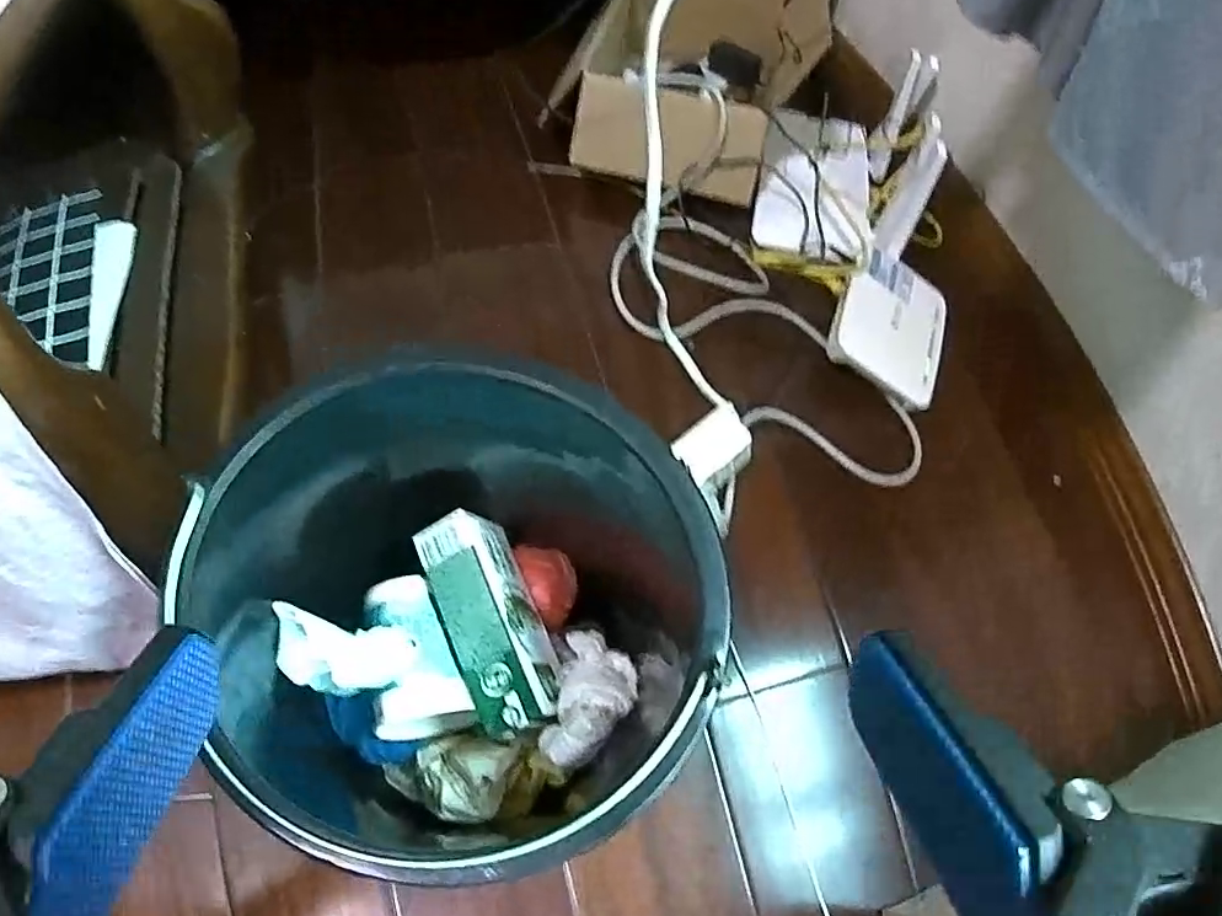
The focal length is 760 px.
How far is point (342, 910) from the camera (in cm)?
42.4
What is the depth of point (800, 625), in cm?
53.7
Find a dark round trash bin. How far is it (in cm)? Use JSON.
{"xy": [450, 380], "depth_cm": 36.5}
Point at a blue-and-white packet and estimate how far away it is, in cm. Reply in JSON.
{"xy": [376, 653], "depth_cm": 39.6}
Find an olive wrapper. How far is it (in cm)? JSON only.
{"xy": [464, 776], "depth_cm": 41.2}
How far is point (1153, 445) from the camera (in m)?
0.508
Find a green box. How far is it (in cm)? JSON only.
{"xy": [493, 622], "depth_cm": 40.9}
